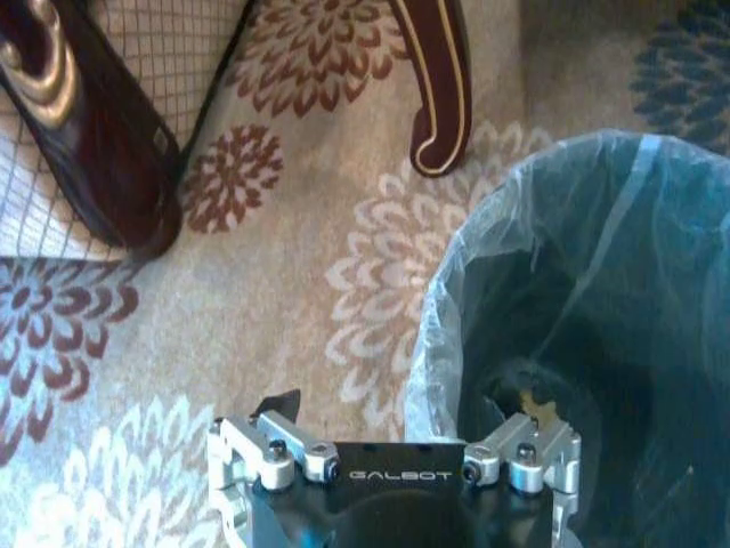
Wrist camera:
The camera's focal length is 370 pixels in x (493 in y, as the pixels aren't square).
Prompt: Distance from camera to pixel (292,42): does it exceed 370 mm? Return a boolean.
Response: True

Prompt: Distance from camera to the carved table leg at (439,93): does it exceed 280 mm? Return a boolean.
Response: True

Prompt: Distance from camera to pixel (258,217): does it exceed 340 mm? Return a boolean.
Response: True

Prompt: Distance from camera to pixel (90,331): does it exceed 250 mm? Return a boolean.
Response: True

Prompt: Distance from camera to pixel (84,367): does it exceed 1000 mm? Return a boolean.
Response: False

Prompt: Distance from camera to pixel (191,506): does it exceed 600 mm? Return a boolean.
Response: False

